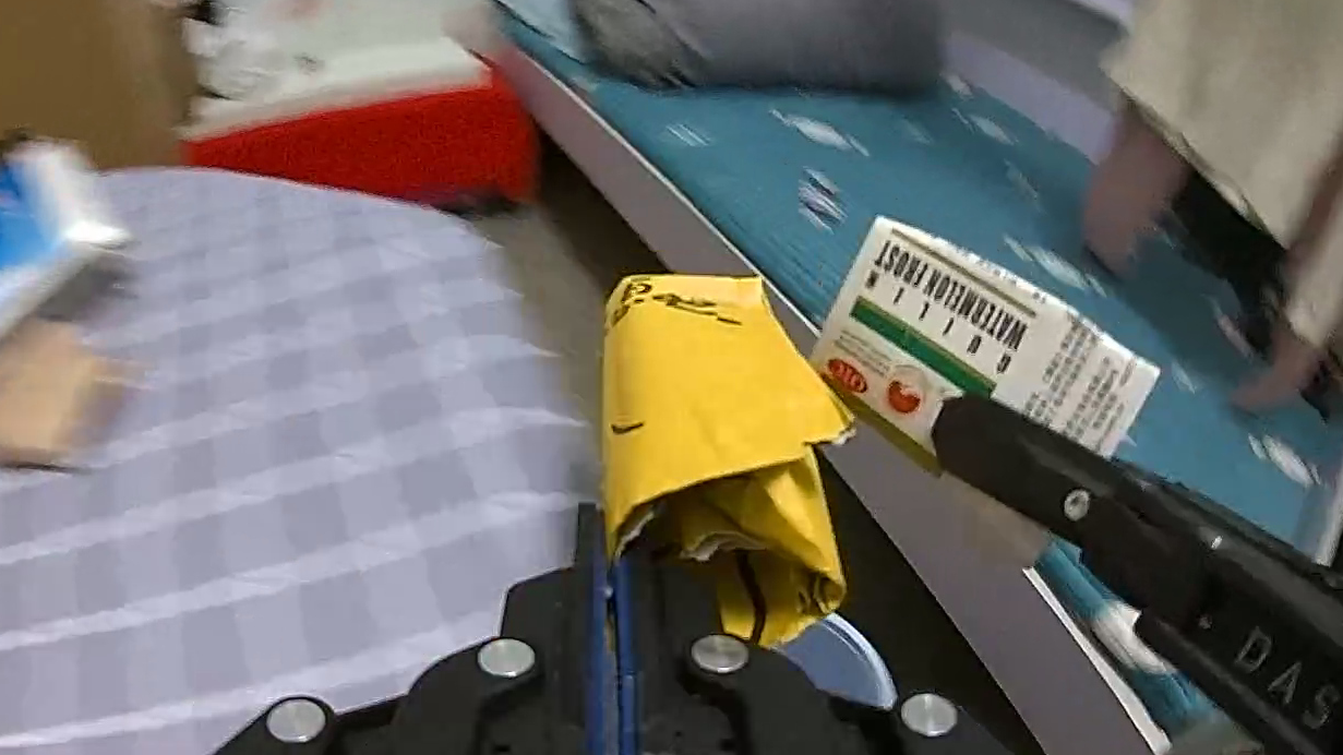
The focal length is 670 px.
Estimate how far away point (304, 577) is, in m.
0.165
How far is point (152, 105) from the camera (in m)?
0.861
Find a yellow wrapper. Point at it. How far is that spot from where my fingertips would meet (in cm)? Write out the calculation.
Where the fingertips would meet: at (600, 528), depth: about 13.1 cm
Yellow wrapper: at (714, 408), depth: about 11.4 cm
Forward = object depth - fingertip depth = 11.4 - 13.1 = -1.7 cm
Right of the fingertips: about 1.9 cm
Down from the fingertips: about -2.5 cm
Distance = sqrt(forward^2 + right^2 + down^2) = sqrt((-1.7)^2 + 1.9^2 + (-2.5)^2) = 3.6 cm
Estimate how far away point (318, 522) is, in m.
0.178
